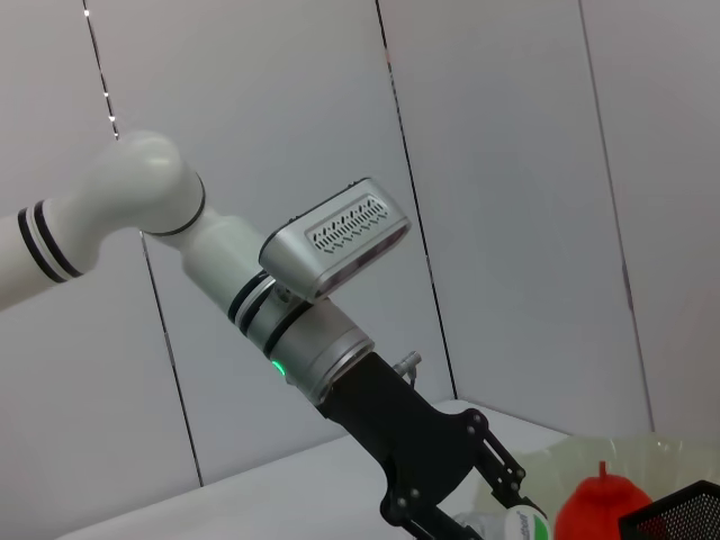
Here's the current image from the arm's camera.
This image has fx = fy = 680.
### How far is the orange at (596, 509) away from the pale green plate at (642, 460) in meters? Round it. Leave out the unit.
0.14

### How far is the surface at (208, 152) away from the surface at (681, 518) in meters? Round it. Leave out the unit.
0.71

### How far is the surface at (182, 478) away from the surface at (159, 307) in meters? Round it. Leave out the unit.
0.23

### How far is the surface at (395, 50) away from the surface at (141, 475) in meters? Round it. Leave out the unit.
0.68

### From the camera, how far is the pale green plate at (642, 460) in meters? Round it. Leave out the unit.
0.64

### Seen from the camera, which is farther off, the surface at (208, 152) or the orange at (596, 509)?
surface at (208, 152)

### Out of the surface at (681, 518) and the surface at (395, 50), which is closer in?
surface at (681, 518)

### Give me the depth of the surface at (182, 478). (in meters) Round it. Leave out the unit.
0.92

